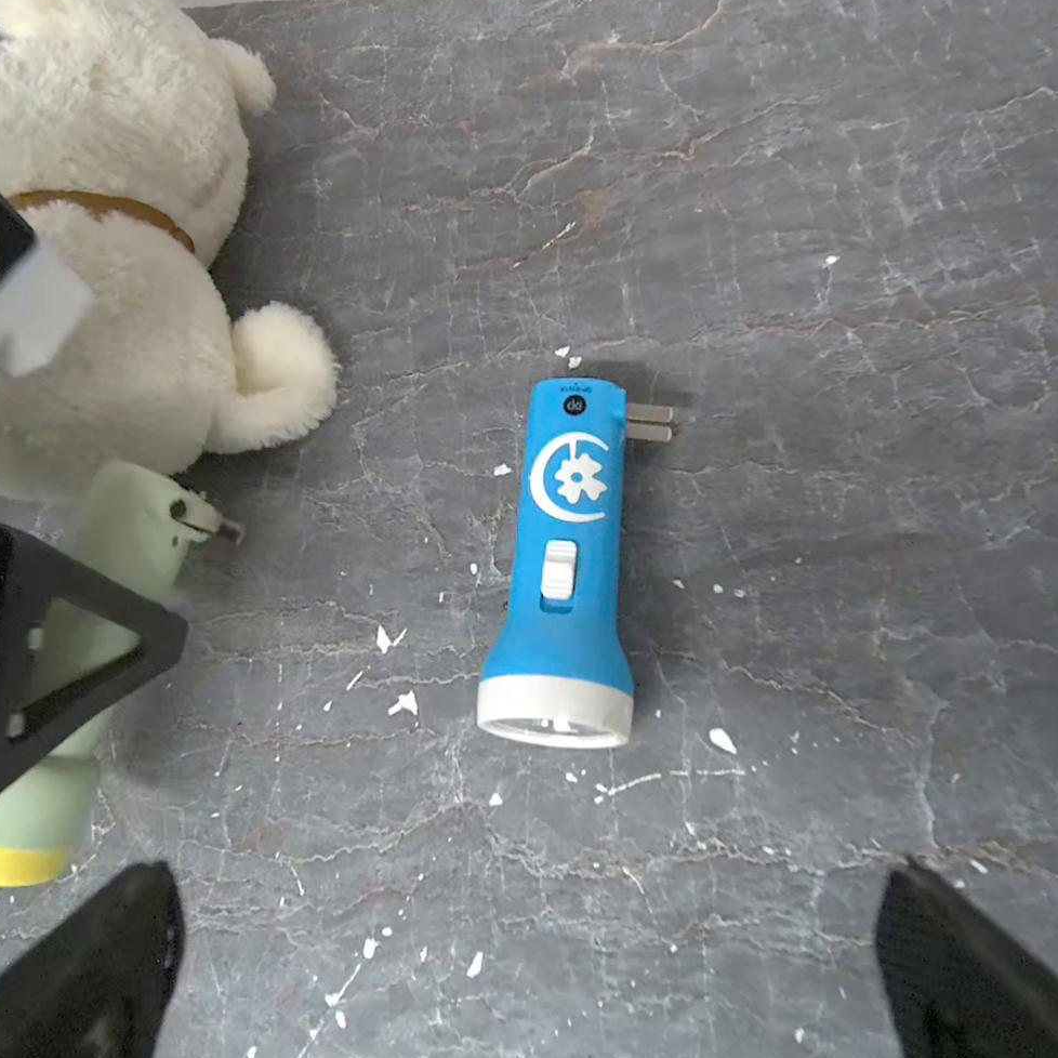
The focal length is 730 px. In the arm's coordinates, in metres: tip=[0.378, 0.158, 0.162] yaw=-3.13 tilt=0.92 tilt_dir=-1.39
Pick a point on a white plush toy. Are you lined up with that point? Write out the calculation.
White plush toy: at (101, 169)
Going straight down, the gripper lands at: (647, 871)
Gap right in the picture ≈ -0.198 m
Gap up in the picture ≈ 0.235 m
Picture right, in the arm's axes = (cos(yaw), sin(yaw)) = (cos(-3.13), sin(-3.13)) = (-1.000, -0.012)
Picture up, in the arm's axes = (-sin(yaw), cos(yaw)) = (0.012, -1.000)
Move = gap right × picture right + gap up × picture up = -0.198 × (-1.000, -0.012) + 0.235 × (0.012, -1.000) = (0.201, -0.233) m
Target = tip + move = (0.378, 0.158) + (0.201, -0.233) = (0.579, -0.075) m
Distance to move = √(0.201² + (-0.233)²) = 0.308 m
Lined up (within 0.02 m)? 0.308 ≥ 0.02, so no
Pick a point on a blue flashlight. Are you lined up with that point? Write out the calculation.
Blue flashlight: at (564, 561)
Going straight down, the gripper lands at: (647, 871)
Gap right in the picture ≈ -0.018 m
Gap up in the picture ≈ 0.082 m
Picture right, in the arm's axes = (cos(yaw), sin(yaw)) = (cos(-3.13), sin(-3.13)) = (-1.000, -0.012)
Picture up, in the arm's axes = (-sin(yaw), cos(yaw)) = (0.012, -1.000)
Move = gap right × picture right + gap up × picture up = -0.018 × (-1.000, -0.012) + 0.082 × (0.012, -1.000) = (0.019, -0.082) m
Target = tip + move = (0.378, 0.158) + (0.019, -0.082) = (0.397, 0.076) m
Distance to move = √(0.019² + (-0.082)²) = 0.084 m
Lined up (within 0.02 m)? 0.084 ≥ 0.02, so no
